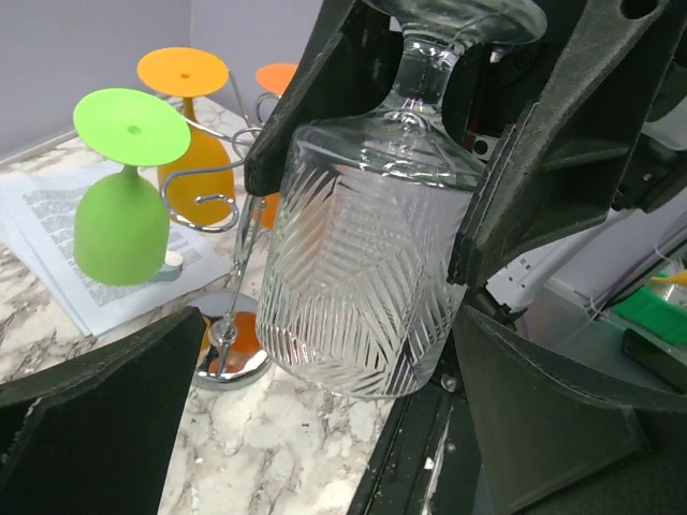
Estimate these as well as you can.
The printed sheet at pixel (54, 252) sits 578 millimetres from the camera.
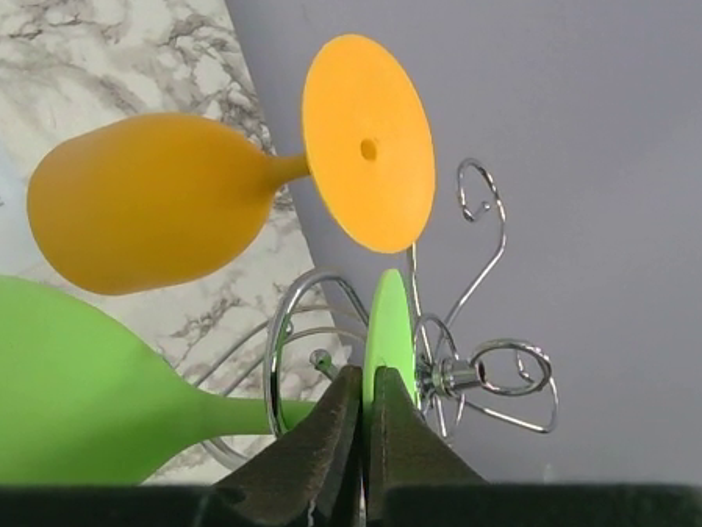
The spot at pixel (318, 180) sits 190 millimetres from the camera.
